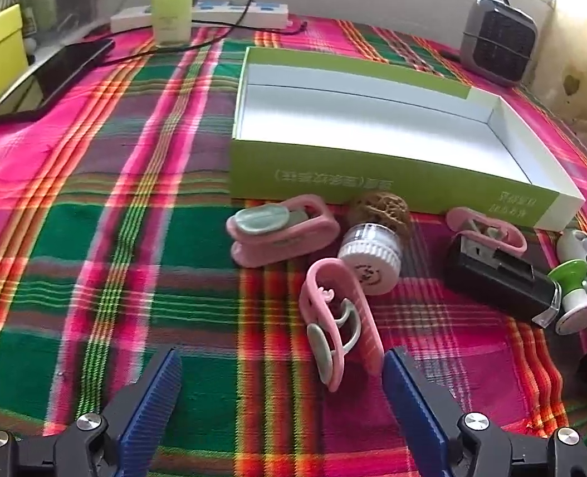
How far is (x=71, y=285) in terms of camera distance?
131 mm

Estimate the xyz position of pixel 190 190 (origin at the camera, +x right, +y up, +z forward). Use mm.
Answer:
(-55, 26, 176)

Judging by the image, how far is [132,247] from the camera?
0.489 ft

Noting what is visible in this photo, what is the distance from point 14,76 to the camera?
275 millimetres

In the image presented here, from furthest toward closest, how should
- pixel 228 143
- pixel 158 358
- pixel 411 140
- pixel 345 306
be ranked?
pixel 411 140, pixel 228 143, pixel 345 306, pixel 158 358

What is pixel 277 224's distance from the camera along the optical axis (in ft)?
0.457

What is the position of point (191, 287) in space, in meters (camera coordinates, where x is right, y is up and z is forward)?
(-0.043, -0.020, 0.141)

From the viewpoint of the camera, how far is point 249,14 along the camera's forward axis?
0.391 m

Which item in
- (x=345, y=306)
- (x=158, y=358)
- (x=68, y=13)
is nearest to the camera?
(x=158, y=358)

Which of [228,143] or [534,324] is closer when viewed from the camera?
[534,324]

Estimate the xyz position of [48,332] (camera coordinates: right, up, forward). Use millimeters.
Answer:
(-104, -38, 115)

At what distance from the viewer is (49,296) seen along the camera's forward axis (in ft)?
0.412

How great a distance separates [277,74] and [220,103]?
0.182 feet

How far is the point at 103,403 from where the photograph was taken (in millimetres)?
101

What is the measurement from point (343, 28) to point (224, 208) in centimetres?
44.4

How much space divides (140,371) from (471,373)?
138 mm

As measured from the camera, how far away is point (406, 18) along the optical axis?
1.859 feet

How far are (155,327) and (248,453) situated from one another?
0.061 m

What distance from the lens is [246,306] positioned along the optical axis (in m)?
0.138

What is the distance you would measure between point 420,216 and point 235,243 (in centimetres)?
10.5

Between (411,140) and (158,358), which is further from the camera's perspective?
(411,140)

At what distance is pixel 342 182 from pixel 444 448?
12.8 centimetres

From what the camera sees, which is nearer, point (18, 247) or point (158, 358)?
point (158, 358)
